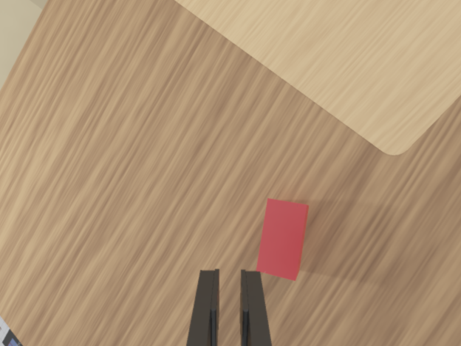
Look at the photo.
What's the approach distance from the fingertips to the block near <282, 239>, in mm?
97
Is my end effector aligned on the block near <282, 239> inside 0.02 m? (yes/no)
No.
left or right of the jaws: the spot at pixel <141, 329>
left
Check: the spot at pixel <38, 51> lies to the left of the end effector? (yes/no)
Yes.
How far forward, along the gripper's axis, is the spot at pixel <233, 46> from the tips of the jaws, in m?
0.22
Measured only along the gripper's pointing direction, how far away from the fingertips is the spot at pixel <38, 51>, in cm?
31
